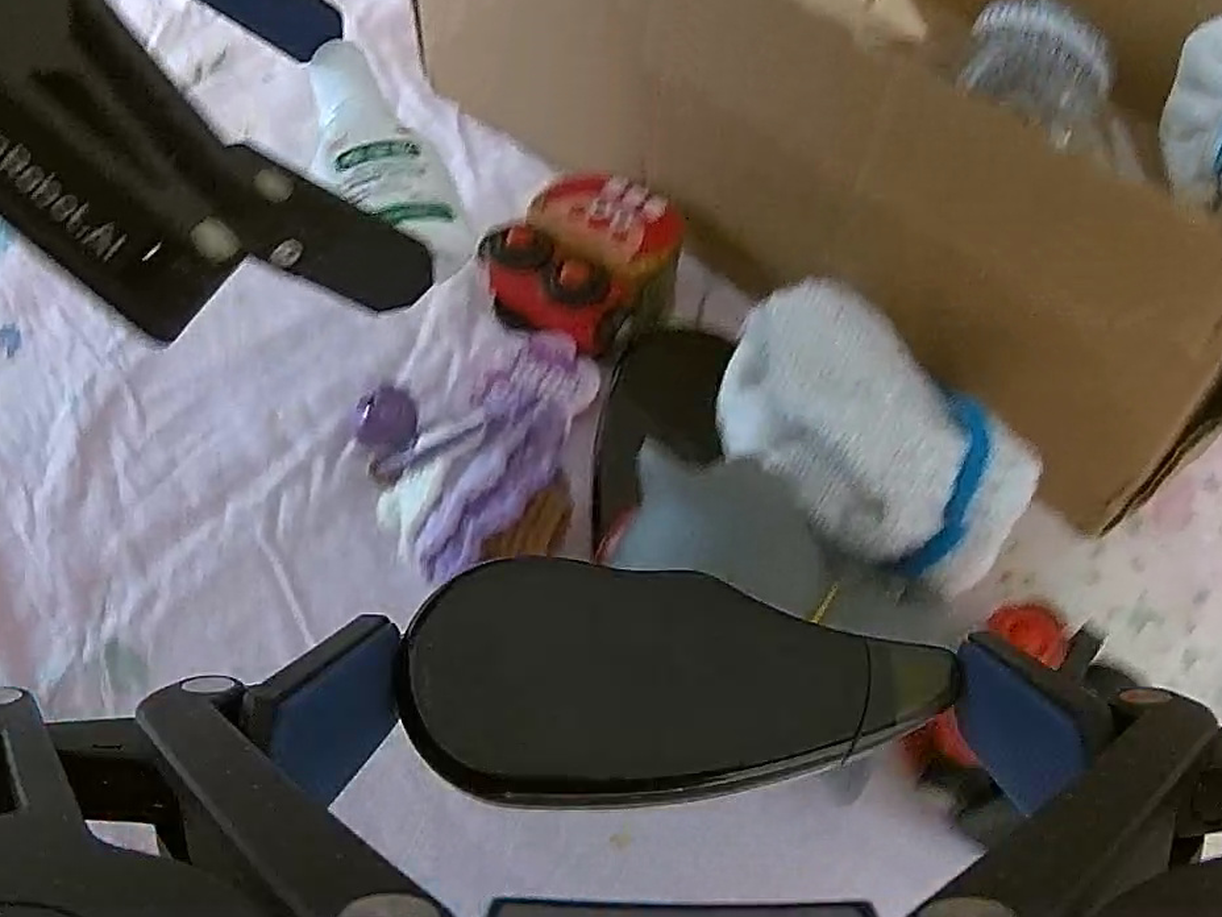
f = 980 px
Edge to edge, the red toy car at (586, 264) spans 0.057 m.
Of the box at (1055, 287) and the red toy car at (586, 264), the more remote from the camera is the red toy car.
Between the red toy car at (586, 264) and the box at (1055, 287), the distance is 0.121 m.
